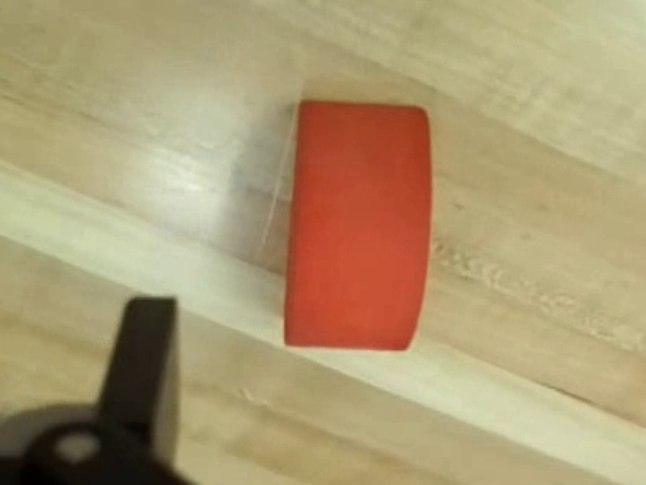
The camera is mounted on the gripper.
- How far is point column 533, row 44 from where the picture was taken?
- 29.5 cm.
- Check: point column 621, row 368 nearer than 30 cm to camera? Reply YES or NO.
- NO.
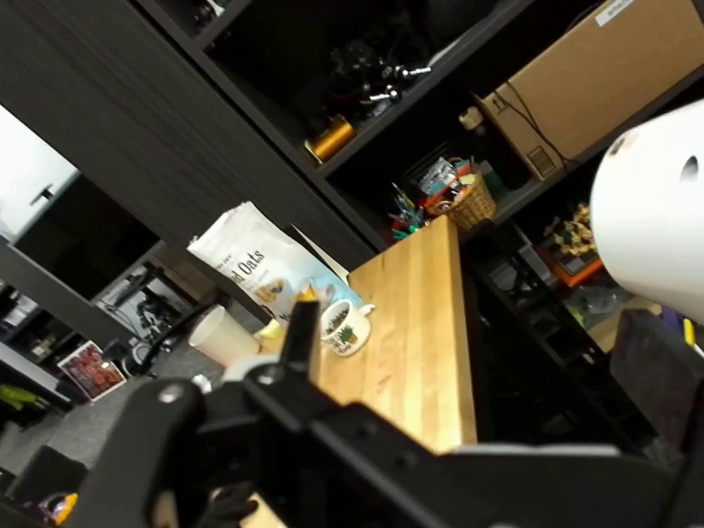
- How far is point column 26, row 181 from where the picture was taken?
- 365.5 cm.
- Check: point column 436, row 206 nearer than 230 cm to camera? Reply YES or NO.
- YES.
